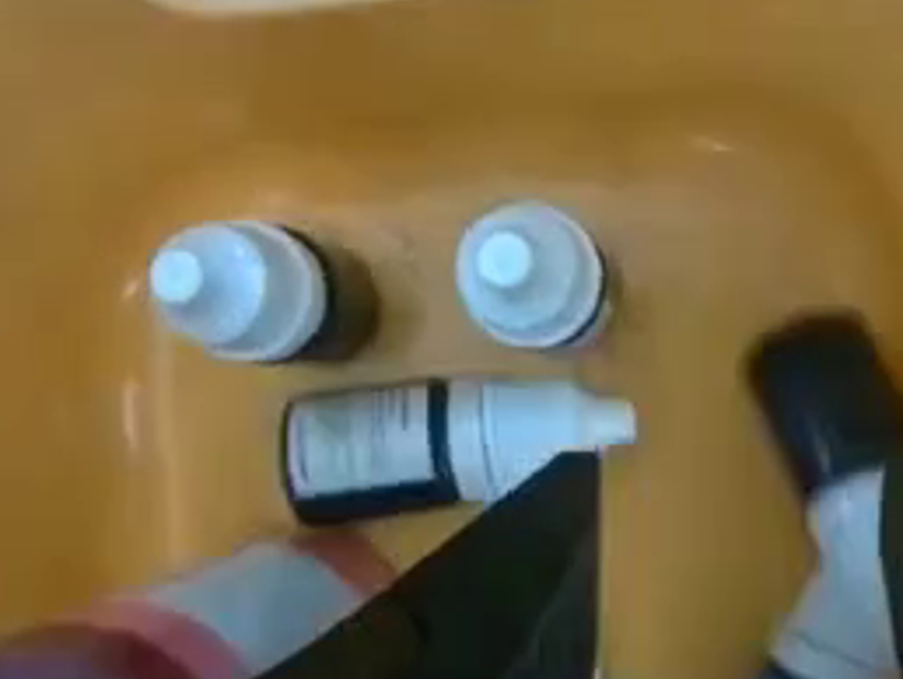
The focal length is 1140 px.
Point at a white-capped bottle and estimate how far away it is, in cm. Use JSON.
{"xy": [435, 442], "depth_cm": 14.7}
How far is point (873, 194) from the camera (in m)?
0.155
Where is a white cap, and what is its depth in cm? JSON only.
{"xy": [530, 260], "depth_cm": 13.2}
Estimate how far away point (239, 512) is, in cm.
16.2
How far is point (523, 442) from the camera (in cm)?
14.8
